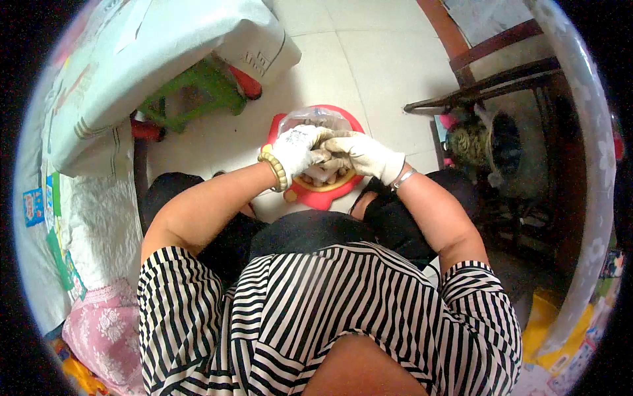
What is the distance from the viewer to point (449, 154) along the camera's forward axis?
679 mm

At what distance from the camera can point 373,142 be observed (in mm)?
354

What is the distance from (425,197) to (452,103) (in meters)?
0.605

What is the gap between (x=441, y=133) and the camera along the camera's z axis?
691mm

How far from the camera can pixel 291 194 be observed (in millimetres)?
629

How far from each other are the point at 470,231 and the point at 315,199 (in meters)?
0.455

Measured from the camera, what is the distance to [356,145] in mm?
354

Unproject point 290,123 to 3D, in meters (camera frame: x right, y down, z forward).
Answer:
(-0.085, -0.213, 0.496)

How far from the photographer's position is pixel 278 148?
1.129ft

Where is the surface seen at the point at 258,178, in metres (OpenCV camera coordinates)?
(-0.100, -0.041, 0.302)

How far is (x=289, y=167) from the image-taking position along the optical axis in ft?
1.088

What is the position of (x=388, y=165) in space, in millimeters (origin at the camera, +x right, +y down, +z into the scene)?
(119, -72, 350)

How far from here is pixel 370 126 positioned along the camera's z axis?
712 millimetres

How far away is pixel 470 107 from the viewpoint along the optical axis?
0.534 meters
